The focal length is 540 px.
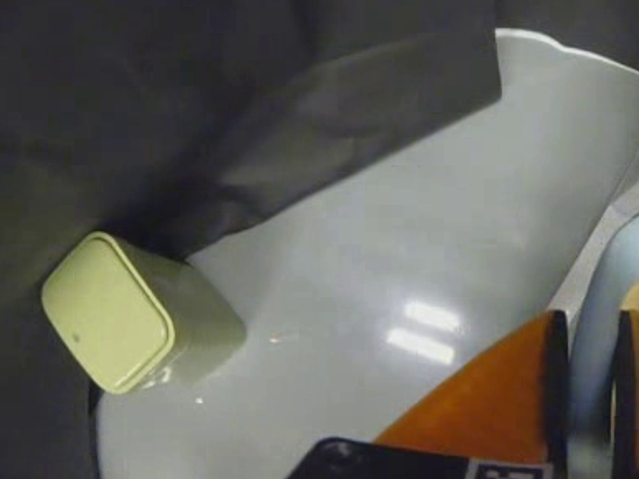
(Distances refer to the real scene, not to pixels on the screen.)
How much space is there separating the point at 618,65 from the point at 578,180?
0.30m

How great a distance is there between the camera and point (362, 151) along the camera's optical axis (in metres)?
0.97

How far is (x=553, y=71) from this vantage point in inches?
37.05

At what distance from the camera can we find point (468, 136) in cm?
98.9

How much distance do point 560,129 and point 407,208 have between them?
357 millimetres

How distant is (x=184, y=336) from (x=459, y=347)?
49.9 centimetres

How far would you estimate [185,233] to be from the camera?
98.7cm

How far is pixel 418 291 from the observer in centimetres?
99.2

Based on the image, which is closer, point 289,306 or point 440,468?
point 440,468

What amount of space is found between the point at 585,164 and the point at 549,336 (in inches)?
37.09

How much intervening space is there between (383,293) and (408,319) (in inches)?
2.81

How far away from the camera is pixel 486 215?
0.97m

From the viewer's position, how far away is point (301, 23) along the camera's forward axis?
64.6cm

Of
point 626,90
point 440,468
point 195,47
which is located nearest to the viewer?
point 440,468

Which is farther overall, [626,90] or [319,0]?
[626,90]

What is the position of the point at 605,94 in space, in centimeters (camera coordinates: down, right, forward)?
(-32.8, 56.9, 90.9)

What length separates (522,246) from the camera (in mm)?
946

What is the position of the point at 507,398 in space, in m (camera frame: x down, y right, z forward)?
(0.039, 0.034, 0.102)

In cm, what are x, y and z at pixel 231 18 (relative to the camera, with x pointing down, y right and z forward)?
(-26.7, -12.3, 57.2)

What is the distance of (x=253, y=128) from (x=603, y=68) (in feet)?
2.37

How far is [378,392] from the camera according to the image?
99.9cm

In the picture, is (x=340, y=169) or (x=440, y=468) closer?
(x=440, y=468)

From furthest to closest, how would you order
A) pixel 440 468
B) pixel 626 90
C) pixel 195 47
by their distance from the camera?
pixel 626 90, pixel 195 47, pixel 440 468
